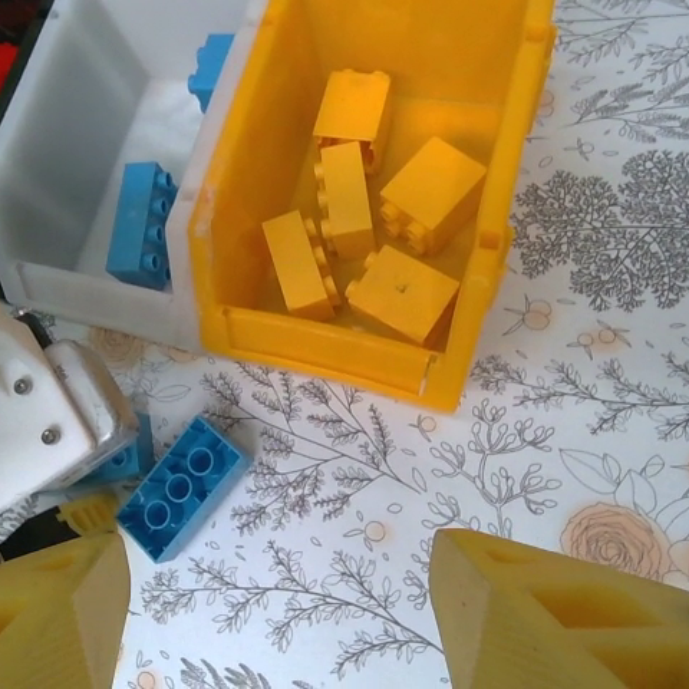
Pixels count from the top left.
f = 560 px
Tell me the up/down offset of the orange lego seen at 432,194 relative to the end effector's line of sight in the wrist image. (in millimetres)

26 up

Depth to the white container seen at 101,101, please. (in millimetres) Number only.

325

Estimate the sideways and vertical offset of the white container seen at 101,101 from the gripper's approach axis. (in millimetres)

99 left and 63 up

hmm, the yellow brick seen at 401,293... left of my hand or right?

right

